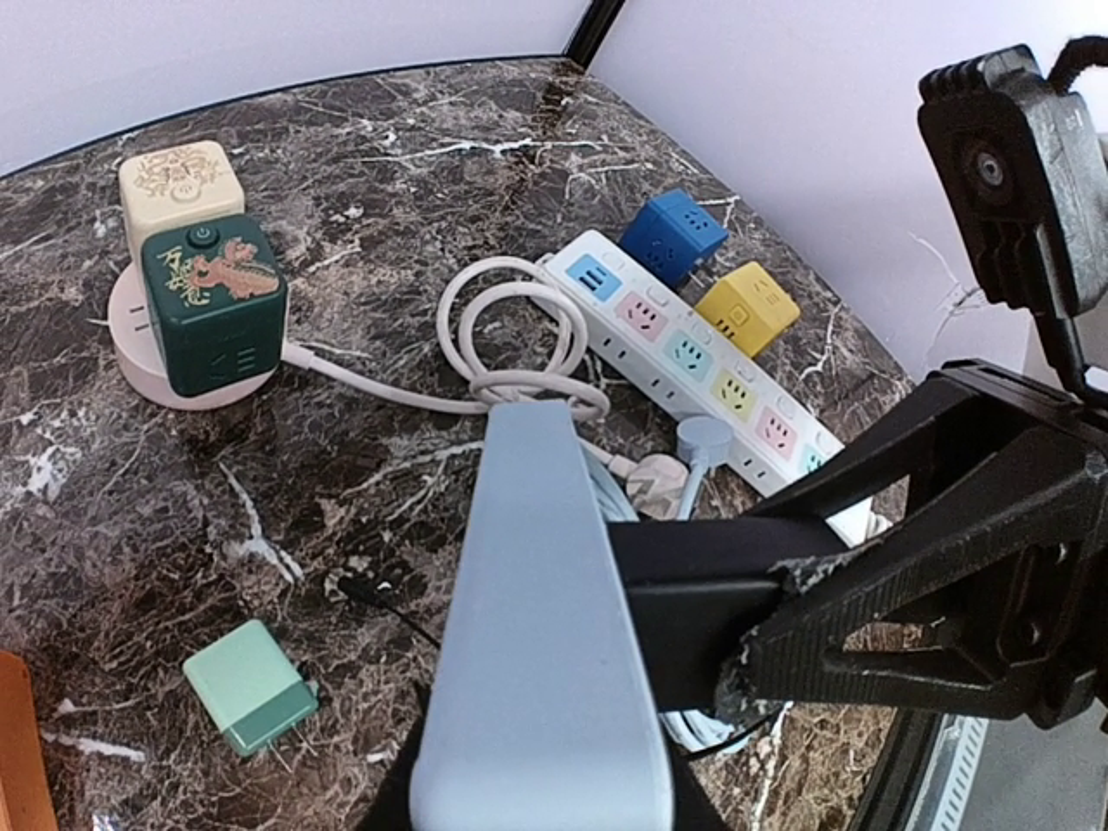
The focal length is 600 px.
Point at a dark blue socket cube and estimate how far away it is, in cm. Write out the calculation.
Pixel: (676, 234)
Edges: (642, 209), (700, 264)
Apparent size = √((700 - 642)² + (264 - 209)²) = 80 px
True size ≈ 6.2 cm
Depth = focal length × true size / apparent size = 600 × 6.2 / 80 = 46.5 cm
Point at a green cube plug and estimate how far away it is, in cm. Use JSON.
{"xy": [217, 289], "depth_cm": 21.2}
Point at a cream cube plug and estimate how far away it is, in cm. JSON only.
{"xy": [179, 186], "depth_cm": 22.7}
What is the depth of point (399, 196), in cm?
41.2
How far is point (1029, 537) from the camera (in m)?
0.082
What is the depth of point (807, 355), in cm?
52.3
